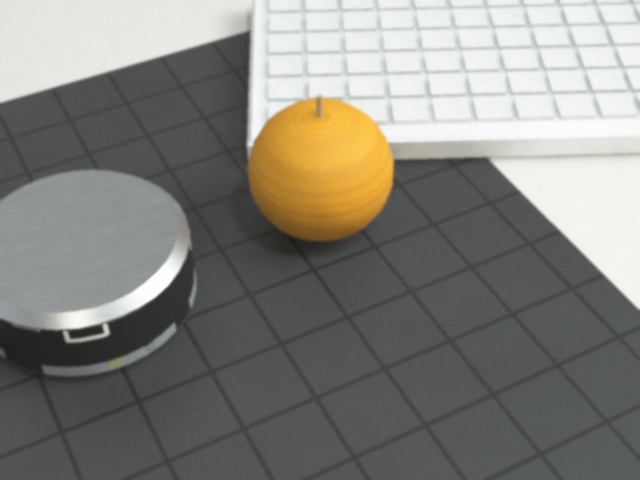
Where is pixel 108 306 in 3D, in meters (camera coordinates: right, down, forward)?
(-0.075, 0.023, 0.359)

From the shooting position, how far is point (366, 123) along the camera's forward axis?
15.98 inches

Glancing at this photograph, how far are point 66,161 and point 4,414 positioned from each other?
0.142 m

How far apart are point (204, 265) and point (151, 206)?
0.039 metres

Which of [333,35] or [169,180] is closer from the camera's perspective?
[169,180]

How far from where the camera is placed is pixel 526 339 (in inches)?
15.38

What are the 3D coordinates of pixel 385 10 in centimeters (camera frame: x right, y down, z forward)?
(3.4, -12.0, 53.1)

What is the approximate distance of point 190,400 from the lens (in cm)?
37.2

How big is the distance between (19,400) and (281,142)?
0.138 metres

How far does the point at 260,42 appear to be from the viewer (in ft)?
1.683

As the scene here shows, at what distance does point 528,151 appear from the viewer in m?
0.464

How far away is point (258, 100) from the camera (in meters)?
0.478

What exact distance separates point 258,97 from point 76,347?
16.8cm

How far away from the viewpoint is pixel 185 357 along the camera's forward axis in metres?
0.386

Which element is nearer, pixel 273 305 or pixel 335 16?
pixel 273 305

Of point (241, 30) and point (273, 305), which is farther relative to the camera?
point (241, 30)

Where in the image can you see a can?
(91, 272)

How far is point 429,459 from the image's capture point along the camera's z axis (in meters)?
0.352
